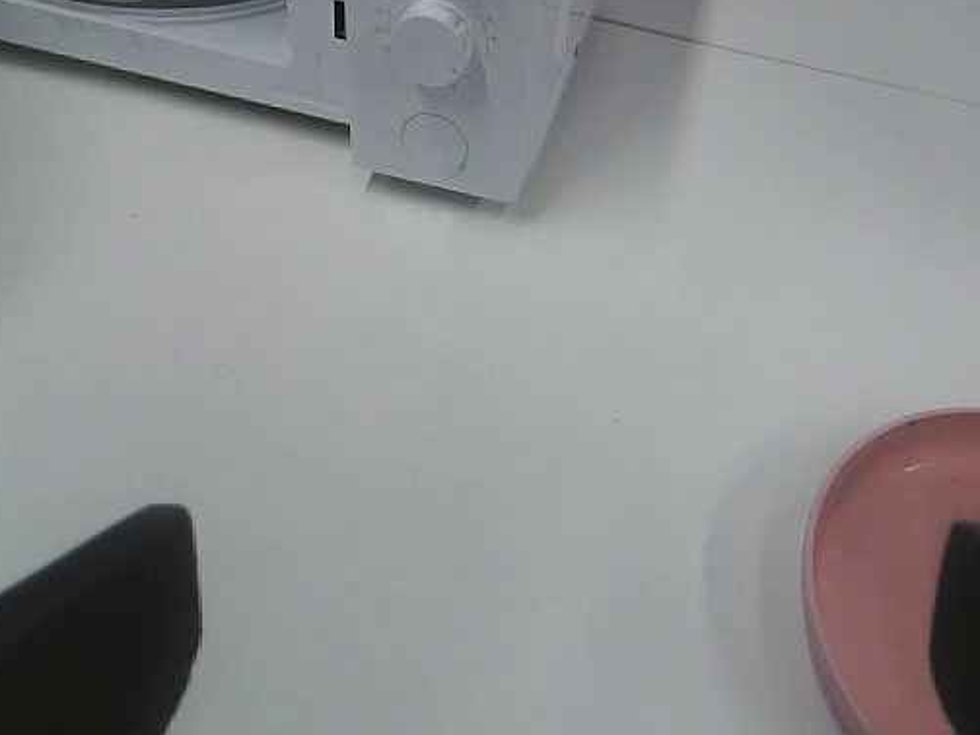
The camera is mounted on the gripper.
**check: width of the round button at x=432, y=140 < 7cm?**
Yes.

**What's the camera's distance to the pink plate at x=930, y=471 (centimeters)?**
The camera is 40.9cm from the pink plate at x=930, y=471.

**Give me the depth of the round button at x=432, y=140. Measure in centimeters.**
Approximately 45.6cm.

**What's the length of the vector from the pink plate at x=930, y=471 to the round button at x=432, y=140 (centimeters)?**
Roughly 26.5cm in a straight line.

